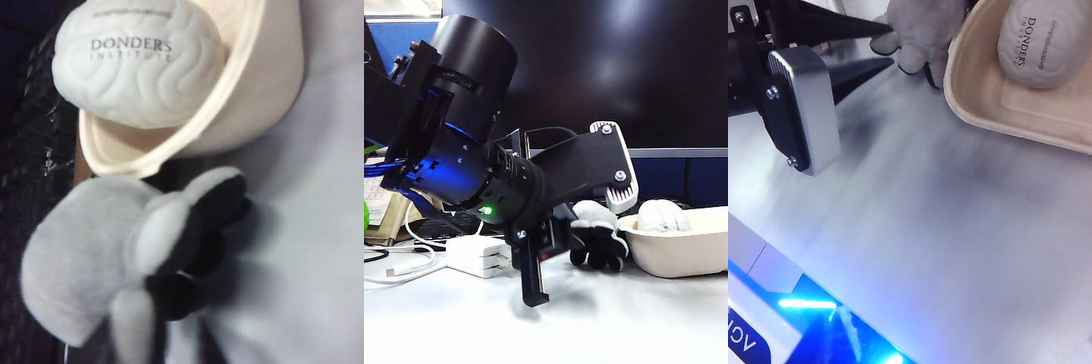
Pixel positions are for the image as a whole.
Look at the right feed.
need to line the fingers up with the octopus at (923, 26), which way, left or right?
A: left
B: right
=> B
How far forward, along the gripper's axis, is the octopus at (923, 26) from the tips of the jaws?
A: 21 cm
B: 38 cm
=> A
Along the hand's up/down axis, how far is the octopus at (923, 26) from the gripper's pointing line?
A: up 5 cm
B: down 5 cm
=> A
